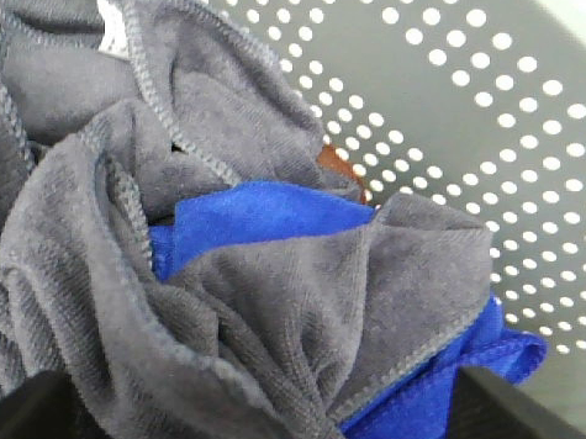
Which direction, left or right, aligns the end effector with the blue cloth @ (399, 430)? right
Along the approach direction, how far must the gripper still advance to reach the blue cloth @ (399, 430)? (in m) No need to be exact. 0.07
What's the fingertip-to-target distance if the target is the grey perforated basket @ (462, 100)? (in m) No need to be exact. 0.14
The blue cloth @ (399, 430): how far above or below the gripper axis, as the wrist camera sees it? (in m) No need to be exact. 0.06 down
